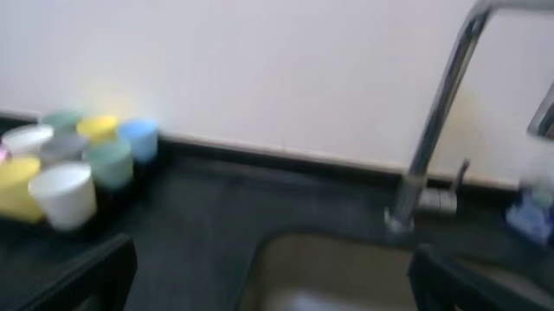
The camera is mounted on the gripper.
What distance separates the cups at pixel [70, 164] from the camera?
43.7 cm
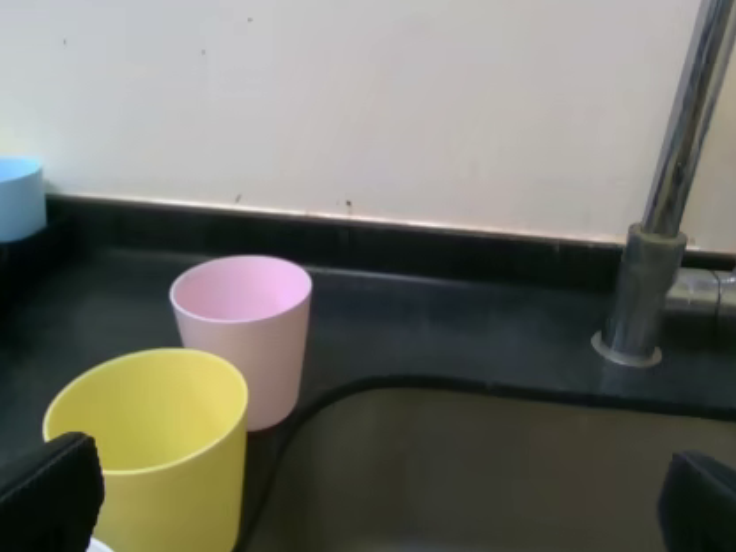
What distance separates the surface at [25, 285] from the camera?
46.4 cm
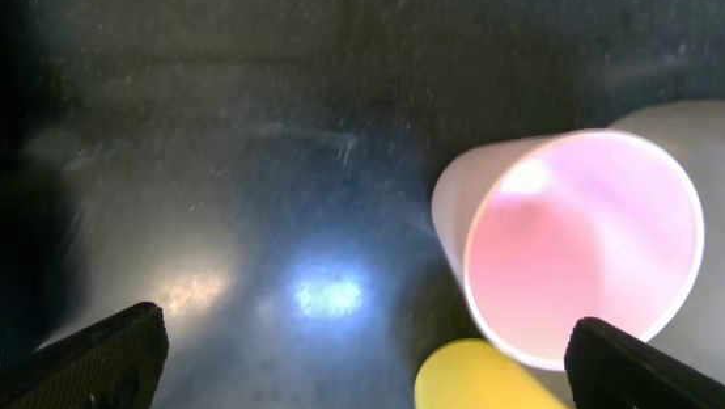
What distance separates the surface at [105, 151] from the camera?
18.2 cm
